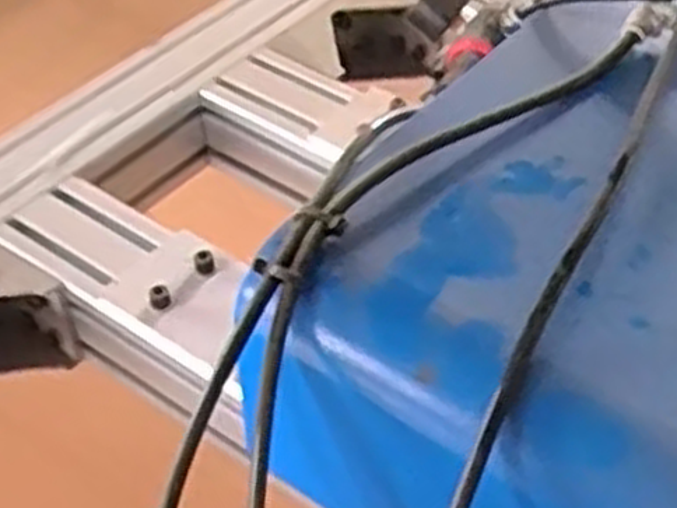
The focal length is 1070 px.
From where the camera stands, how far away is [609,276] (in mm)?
465

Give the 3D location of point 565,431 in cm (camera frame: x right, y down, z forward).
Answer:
(8.8, 6.9, 40.9)

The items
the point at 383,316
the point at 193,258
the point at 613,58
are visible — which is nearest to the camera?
the point at 383,316

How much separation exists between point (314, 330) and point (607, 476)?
0.145 m

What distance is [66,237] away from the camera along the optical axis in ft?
2.350

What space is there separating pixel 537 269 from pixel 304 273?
0.331 feet

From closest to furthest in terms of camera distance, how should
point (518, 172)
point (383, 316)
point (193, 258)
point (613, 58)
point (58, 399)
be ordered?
point (383, 316)
point (518, 172)
point (613, 58)
point (193, 258)
point (58, 399)

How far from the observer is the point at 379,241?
47.8 cm

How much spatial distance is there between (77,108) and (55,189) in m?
0.094

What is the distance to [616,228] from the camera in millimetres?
484

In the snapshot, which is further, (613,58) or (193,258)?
(193,258)

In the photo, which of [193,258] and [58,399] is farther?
[58,399]

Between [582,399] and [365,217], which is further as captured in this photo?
[365,217]

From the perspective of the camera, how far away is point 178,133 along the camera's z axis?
0.830 metres

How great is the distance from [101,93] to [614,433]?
54.7 centimetres

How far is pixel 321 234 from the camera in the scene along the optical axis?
47.0cm

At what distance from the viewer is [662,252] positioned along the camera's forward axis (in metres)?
0.476

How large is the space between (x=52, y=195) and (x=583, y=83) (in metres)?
0.374

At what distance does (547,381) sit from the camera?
0.420m

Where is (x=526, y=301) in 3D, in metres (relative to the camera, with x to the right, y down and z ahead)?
(0.079, 0.020, 0.448)

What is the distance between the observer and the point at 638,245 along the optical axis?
477 millimetres

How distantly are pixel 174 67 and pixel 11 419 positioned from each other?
0.989 ft

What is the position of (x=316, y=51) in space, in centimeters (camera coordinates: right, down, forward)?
(-1.7, -16.6, 88.7)
